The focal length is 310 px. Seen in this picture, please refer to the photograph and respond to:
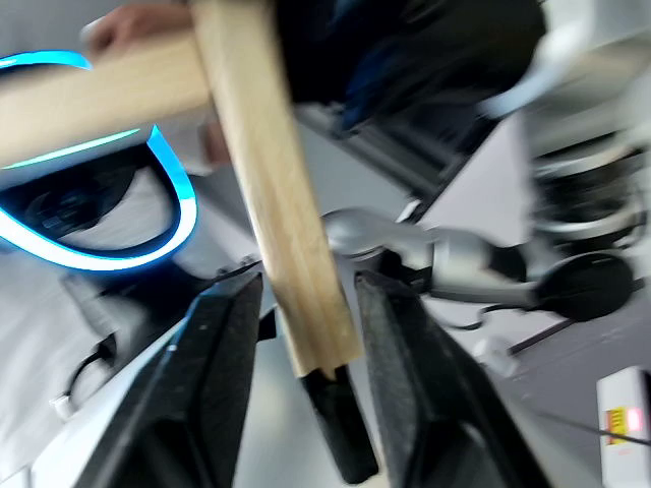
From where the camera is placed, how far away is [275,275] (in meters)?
0.097

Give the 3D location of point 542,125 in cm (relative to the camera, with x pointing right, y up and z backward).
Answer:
(16.2, 9.9, -22.4)

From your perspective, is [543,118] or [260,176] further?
[543,118]

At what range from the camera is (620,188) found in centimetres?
24.3

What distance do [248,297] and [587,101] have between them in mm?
249

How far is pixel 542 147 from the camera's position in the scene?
0.787 feet

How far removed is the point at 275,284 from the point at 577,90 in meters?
0.224

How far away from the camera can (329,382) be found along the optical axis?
0.101 m

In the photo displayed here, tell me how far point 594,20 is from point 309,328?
21.3 centimetres

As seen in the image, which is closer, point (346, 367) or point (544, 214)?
point (346, 367)

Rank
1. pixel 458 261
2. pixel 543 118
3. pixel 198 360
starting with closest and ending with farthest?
pixel 198 360
pixel 543 118
pixel 458 261

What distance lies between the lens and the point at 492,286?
324 millimetres

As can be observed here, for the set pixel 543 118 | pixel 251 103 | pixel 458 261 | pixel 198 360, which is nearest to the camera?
pixel 198 360

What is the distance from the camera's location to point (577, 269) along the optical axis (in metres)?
0.282

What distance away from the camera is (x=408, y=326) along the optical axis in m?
0.066

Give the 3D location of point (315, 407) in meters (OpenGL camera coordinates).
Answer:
(-0.001, -0.048, -0.102)

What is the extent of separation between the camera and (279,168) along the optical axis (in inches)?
3.75

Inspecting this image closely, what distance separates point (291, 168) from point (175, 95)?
47 millimetres

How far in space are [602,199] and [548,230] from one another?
1.78 inches

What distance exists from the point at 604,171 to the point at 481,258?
0.390 feet

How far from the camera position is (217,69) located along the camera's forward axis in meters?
0.093

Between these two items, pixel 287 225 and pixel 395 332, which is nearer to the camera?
pixel 395 332

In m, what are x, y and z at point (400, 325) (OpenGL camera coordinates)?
(0.017, -0.014, -0.067)
